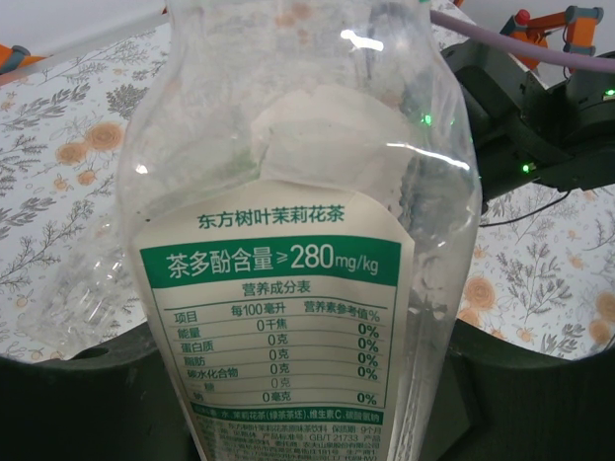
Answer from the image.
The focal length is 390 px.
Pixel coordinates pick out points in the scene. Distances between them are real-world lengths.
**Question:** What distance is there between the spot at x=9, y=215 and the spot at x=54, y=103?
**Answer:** 15.2 centimetres

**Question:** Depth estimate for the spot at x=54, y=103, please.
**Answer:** 46.3 centimetres

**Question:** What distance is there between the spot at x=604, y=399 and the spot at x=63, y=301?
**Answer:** 43.7 centimetres

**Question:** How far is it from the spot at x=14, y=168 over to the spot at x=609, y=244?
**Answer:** 75.4 centimetres

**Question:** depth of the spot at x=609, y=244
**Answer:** 52.9 centimetres

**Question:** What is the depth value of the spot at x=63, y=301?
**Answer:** 37.7 centimetres

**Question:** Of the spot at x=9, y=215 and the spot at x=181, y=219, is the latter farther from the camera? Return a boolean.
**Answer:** false

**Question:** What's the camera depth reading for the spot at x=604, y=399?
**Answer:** 3.7 centimetres

